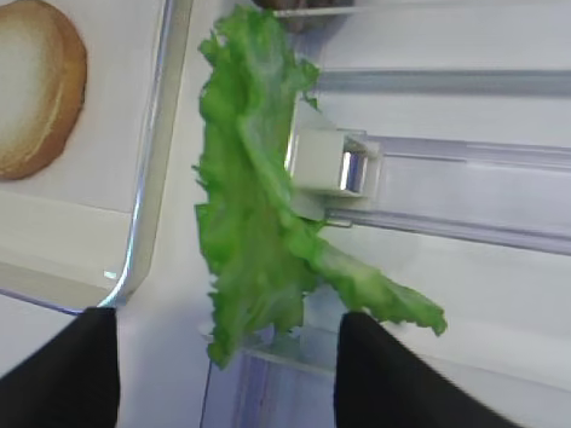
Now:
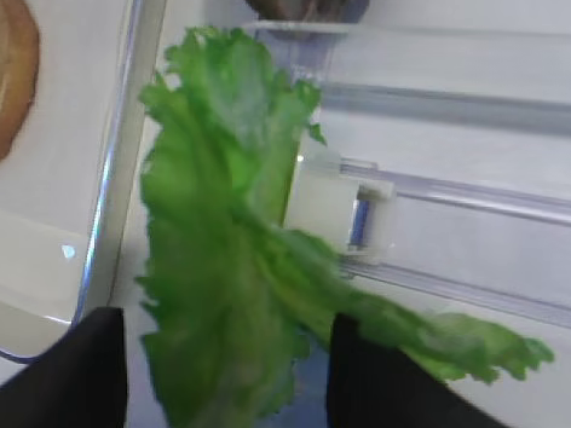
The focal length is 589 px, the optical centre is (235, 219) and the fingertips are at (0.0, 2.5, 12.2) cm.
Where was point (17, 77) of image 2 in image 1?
[70, 86]
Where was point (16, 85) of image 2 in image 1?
[69, 92]
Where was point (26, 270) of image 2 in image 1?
[77, 246]
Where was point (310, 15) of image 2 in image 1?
[302, 7]
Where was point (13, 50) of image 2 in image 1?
[67, 63]
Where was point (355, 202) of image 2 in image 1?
[346, 153]
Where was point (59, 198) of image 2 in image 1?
[106, 184]
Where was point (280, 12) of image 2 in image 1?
[277, 4]
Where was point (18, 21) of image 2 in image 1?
[70, 40]
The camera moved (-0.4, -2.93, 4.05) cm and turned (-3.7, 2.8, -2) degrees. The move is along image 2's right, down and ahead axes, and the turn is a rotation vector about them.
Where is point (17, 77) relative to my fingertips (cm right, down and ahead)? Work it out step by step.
Match in image 1: (70, 86)
Lens distortion: small
Corrected for the turn = (70, 86) rotated by (3.7, -2.8, 2) degrees = (41, 37)
Shift in y = 37 - 77 = -40 px
Pixels from centre = 37 - 219 = -182 px
Depth = (focal length * move down - pixels from centre * move ahead) / shift = (589 * (-2.93) - (-182) * 4.05) / (-40) = (-1725.77 - (-737.1)) / (-40) = -988.67 / (-40) = 24.7 cm
Right of the camera = (x - centre x) * depth / focal length = (17 - 235) * 24.7 / 589 = -9.1 cm
Down from the camera = (y - centre y) * depth / focal length = (77 - 219) * 24.7 / 589 = -6.0 cm
From the fingertips = (right, down, depth) - fingertips = (-9.1, -6.0, 24.7) - (0.0, 2.5, 12.2) = (-9.1, -8.5, 12.5) cm
Between the fingers? no
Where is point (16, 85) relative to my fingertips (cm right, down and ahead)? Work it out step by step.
Match in image 1: (69, 92)
Lens distortion: small
Corrected for the turn = (69, 92) rotated by (3.7, -2.8, 2) degrees = (40, 43)
Shift in y = 43 - 85 = -42 px
Pixels from centre = 43 - 219 = -176 px
Depth = (focal length * move down - pixels from centre * move ahead) / shift = (589 * (-2.93) - (-176) * 4.05) / (-42) = (-1725.77 - (-712.8)) / (-42) = -1012.97 / (-42) = 24.1 cm
Right of the camera = (x - centre x) * depth / focal length = (16 - 235) * 24.1 / 589 = -9.0 cm
Down from the camera = (y - centre y) * depth / focal length = (85 - 219) * 24.1 / 589 = -5.5 cm
From the fingertips = (right, down, depth) - fingertips = (-9.0, -5.5, 24.1) - (0.0, 2.5, 12.2) = (-9.0, -8.0, 11.9) cm
Between the fingers? no
